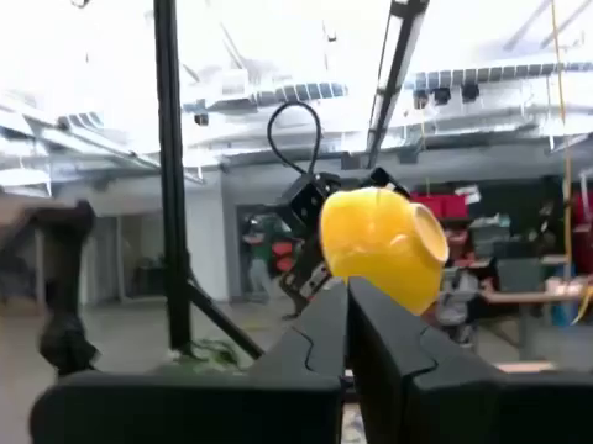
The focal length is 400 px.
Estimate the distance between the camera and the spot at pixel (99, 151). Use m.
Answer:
roughly 4.75 metres
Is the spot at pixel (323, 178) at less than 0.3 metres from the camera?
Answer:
no
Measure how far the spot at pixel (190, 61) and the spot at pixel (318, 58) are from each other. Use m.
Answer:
roughly 1.17 metres
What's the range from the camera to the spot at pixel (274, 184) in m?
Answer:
roughly 5.14 metres
